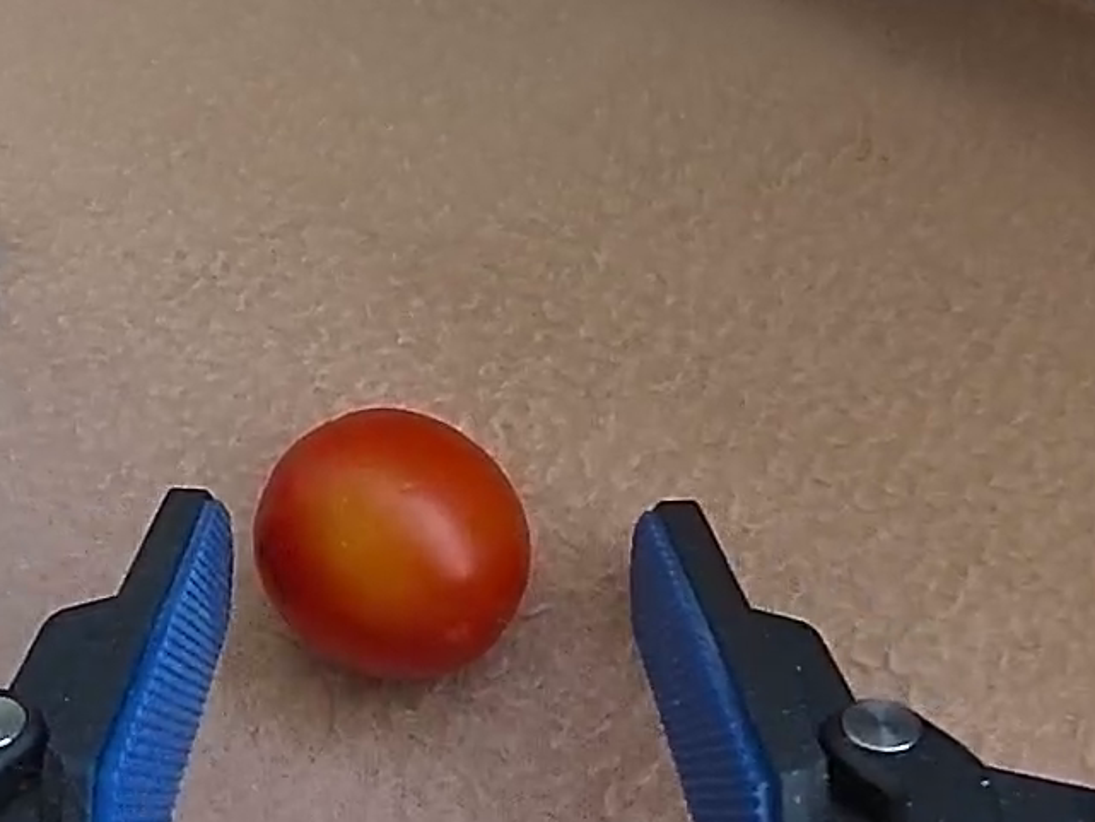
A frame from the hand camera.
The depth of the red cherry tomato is 11 centimetres.
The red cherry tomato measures 3 centimetres across.
